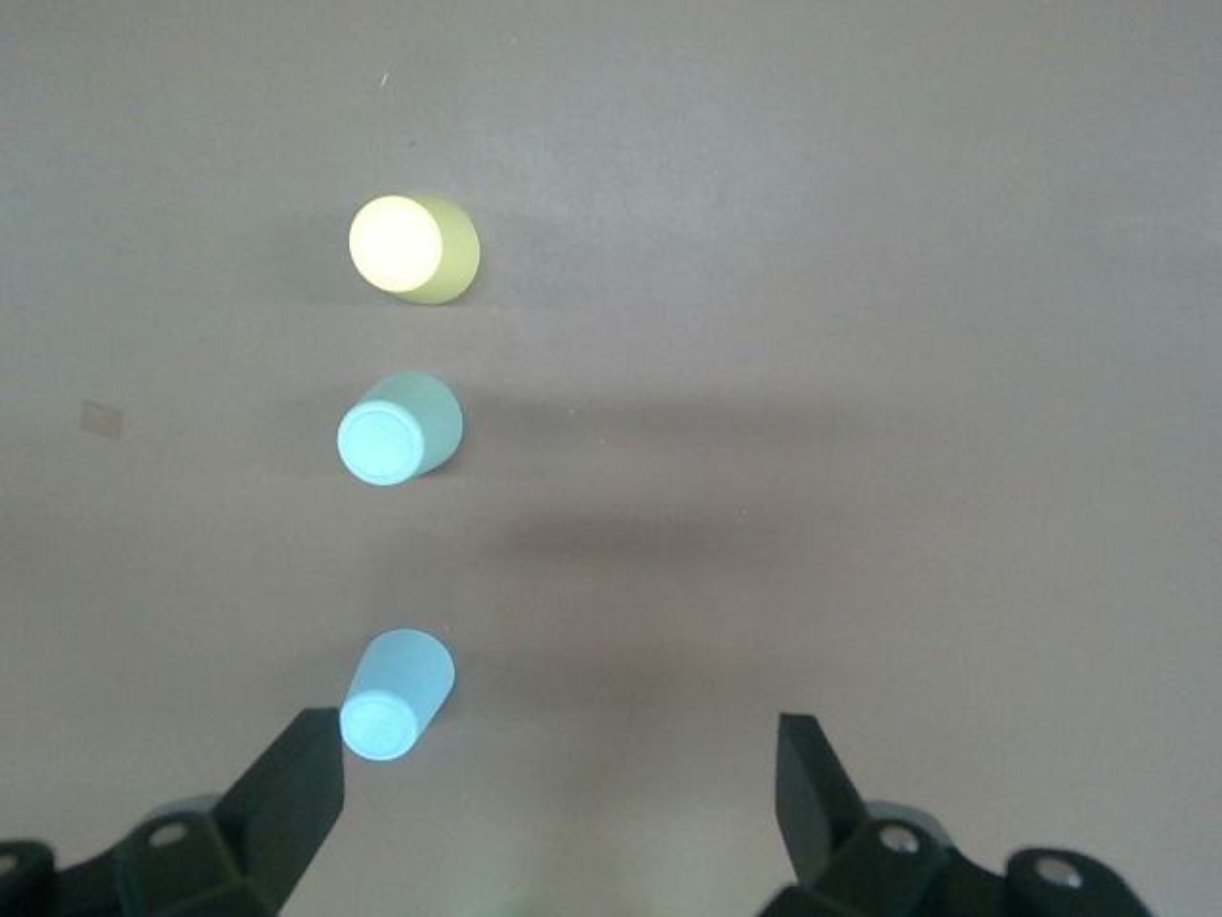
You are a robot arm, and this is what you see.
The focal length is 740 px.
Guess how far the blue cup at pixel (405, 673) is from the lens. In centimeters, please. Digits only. 54.9
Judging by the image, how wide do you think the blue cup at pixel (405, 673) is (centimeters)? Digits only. 6.5
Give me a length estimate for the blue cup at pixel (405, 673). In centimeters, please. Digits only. 10.2
